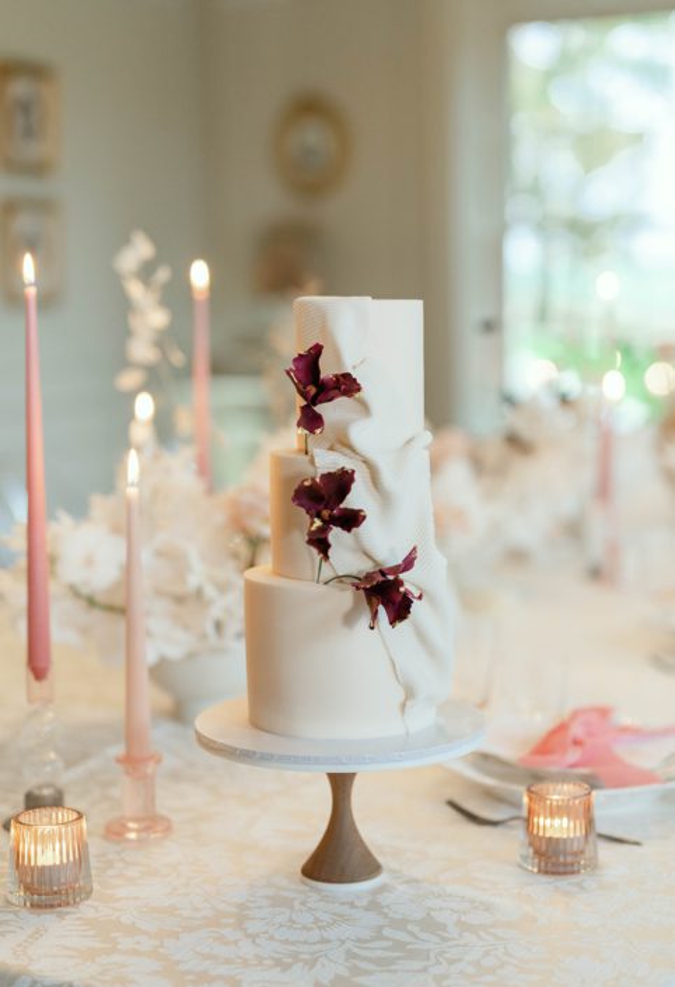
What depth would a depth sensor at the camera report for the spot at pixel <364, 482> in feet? 5.6 ft.
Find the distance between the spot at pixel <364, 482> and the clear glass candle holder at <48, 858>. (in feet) 1.2 ft.
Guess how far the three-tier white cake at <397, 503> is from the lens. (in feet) 5.6 ft.
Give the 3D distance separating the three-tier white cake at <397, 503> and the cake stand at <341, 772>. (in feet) 0.7 ft.
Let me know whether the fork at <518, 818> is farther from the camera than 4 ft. Yep.
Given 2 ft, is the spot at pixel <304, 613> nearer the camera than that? Nope.
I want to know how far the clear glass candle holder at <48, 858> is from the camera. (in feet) 5.7 ft.
